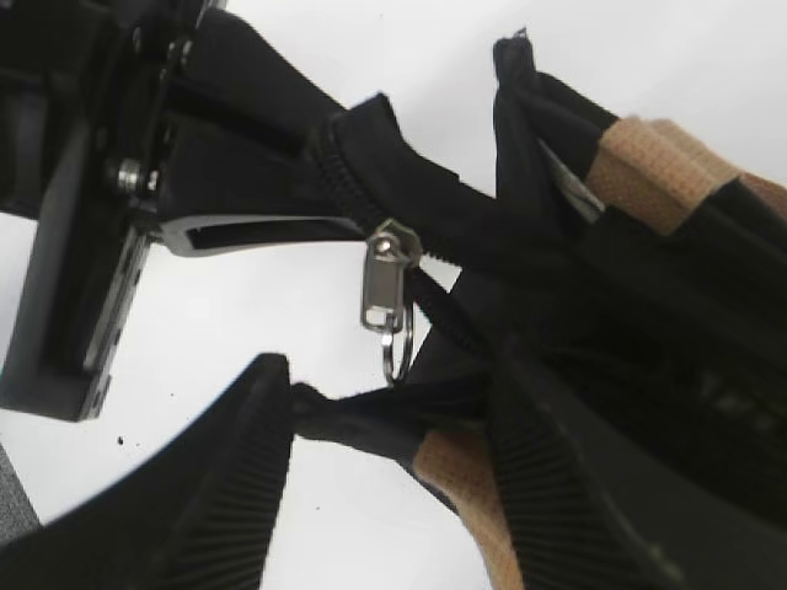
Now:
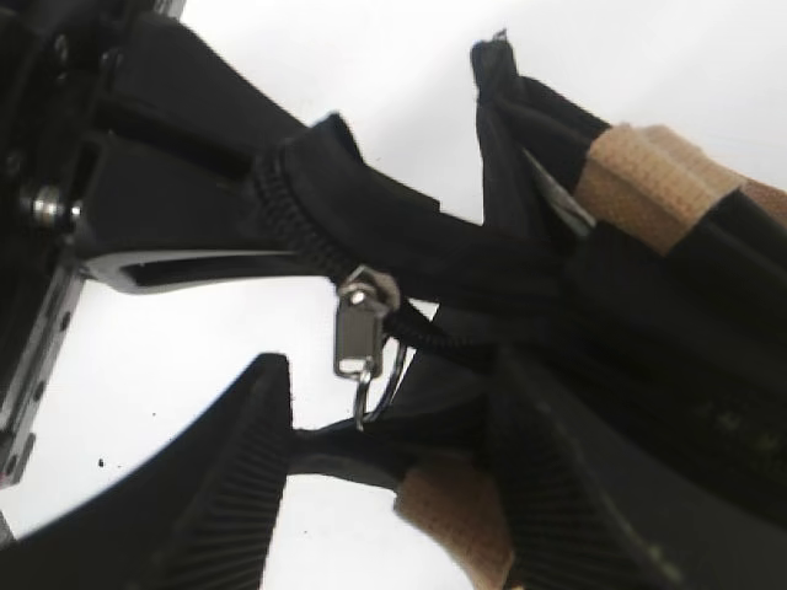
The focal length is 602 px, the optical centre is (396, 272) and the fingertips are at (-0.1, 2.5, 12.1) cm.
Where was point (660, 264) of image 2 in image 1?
[665, 246]
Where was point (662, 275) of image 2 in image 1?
[666, 256]
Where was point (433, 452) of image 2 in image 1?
[448, 420]
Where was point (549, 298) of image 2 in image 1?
[561, 274]
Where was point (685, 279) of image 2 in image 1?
[686, 259]
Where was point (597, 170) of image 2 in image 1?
[607, 157]
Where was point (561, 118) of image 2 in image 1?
[575, 110]
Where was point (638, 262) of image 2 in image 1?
[644, 243]
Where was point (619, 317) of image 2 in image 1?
[625, 292]
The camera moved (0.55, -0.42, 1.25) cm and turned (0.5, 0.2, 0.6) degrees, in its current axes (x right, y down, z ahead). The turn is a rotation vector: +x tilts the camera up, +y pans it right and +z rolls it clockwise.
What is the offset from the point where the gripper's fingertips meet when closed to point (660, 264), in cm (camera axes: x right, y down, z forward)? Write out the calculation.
In image 1: (665, 246)
Lens distortion: small
Corrected for the turn = (665, 246) rotated by (-0.5, -0.2, -0.6) degrees = (662, 248)
Parallax in y = 248 − 264 = -16 px
Pixels from centre = 248 − 272 = -24 px
Depth = (focal length × move down − pixels from centre × move ahead) ÷ parallax = (602 × (-0.42) − (-24) × 1.25) ÷ (-16) = (-252.84 − (-30)) ÷ (-16) = -222.84 ÷ (-16) = 13.9 cm
Right of the camera = (x − centre x) × depth ÷ focal length = (660 − 396) × 13.9 ÷ 602 = 6.1 cm
Down from the camera = (y − centre y) × depth ÷ focal length = (264 − 272) × 13.9 ÷ 602 = -0.2 cm
From the fingertips = (right, down, depth) − fingertips = (6.1, -0.2, 13.9) − (-0.1, 2.5, 12.1) = (6.2, -2.7, 1.8) cm
If I closed now, would that point be between the fingertips? no
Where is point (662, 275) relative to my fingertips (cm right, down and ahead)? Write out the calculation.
In image 1: (666, 256)
Lens distortion: small
Corrected for the turn = (666, 256) rotated by (-0.5, -0.2, -0.6) degrees = (663, 258)
Parallax in y = 258 − 275 = -17 px
Pixels from centre = 258 − 272 = -14 px
Depth = (focal length × move down − pixels from centre × move ahead) ÷ parallax = (602 × (-0.42) − (-14) × 1.25) ÷ (-17) = (-252.84 − (-17.5)) ÷ (-17) = -235.34 ÷ (-17) = 13.8 cm
Right of the camera = (x − centre x) × depth ÷ focal length = (662 − 396) × 13.8 ÷ 602 = 6.1 cm
Down from the camera = (y − centre y) × depth ÷ focal length = (275 − 272) × 13.8 ÷ 602 = 0.1 cm
From the fingertips = (right, down, depth) − fingertips = (6.1, 0.1, 13.8) − (-0.1, 2.5, 12.1) = (6.2, -2.4, 1.7) cm
If I closed now, would that point be between the fingertips? no
